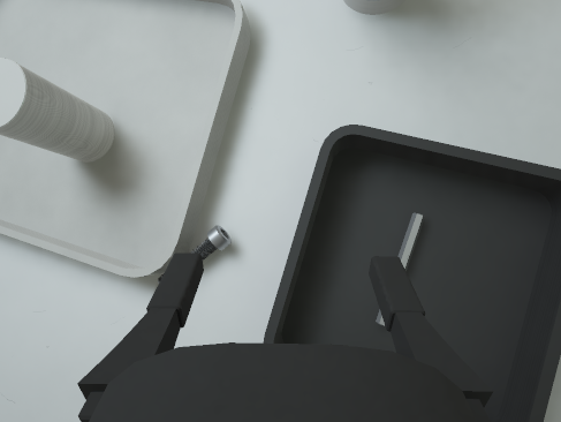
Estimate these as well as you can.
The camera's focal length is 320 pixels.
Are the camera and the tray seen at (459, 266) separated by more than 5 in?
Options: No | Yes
Yes
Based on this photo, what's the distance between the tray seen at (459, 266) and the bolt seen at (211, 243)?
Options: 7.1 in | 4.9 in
7.1 in
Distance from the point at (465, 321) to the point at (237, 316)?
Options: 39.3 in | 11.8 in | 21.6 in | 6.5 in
6.5 in
